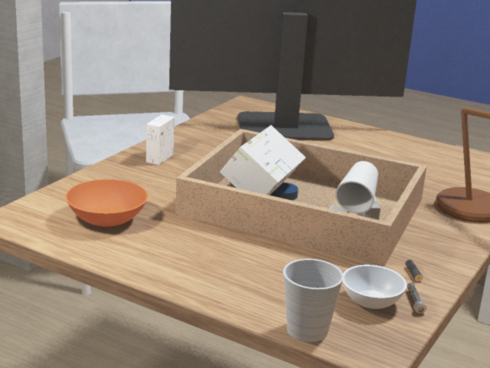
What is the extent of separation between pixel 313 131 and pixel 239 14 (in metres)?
0.324

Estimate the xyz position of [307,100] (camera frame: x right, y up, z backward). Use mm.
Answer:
(344, 457, -4687)

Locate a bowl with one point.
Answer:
(374,286)

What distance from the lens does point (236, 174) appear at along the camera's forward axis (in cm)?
156.6

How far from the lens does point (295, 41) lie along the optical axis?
1.939 metres

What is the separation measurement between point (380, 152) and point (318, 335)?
0.797 metres

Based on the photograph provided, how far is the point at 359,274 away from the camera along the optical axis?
4.493ft

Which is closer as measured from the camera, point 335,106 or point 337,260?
point 337,260

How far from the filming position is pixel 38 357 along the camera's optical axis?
240.9cm

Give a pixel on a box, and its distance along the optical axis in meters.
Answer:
(262,162), 1.554 meters

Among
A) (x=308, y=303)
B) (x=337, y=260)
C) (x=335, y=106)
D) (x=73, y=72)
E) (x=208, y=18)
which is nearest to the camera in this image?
(x=308, y=303)

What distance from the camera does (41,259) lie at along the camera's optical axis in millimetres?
1432

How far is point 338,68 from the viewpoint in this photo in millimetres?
2001

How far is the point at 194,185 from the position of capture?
1546 millimetres

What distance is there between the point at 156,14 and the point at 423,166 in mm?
1423

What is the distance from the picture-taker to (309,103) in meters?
4.652

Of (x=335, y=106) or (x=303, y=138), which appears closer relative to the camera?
(x=303, y=138)

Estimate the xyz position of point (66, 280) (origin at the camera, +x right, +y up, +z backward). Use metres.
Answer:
(-0.586, -0.316, -2.803)

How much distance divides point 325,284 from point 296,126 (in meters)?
0.818
